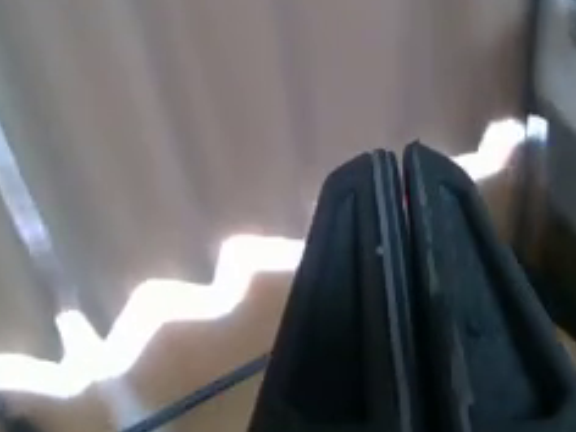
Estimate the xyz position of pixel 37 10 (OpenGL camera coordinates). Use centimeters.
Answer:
(-30.6, 25.1, -97.9)

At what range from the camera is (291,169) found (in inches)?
51.32

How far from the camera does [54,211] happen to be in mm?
1139

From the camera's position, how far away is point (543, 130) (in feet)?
3.667

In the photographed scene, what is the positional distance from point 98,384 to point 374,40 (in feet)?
2.250

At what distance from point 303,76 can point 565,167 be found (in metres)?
0.413

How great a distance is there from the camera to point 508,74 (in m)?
1.410

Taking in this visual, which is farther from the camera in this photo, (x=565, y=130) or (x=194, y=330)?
(x=194, y=330)

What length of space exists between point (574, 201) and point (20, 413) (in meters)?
0.874

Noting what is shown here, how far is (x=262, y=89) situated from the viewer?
118.8 centimetres

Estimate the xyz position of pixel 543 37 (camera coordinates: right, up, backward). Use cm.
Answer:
(33.4, 23.5, -101.7)

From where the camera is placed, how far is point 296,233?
137.2cm

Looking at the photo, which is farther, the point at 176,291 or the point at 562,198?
the point at 176,291

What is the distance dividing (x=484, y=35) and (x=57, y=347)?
0.877 meters

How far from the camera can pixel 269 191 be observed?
1309 millimetres

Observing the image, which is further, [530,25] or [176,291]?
[176,291]

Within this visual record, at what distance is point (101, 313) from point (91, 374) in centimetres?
9.8

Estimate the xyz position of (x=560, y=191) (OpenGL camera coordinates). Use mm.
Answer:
(389, 35, -1109)

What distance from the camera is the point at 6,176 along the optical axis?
107.8 centimetres

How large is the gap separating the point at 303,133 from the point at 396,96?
0.585 feet

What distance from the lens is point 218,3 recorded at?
108.3 cm
